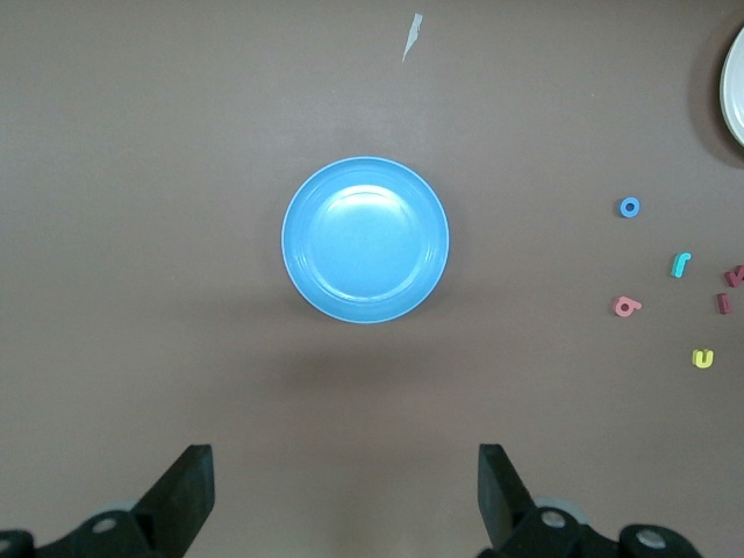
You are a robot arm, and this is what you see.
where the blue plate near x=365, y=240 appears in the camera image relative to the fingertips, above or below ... above
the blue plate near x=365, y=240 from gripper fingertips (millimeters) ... 405
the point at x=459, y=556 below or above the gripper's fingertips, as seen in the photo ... below
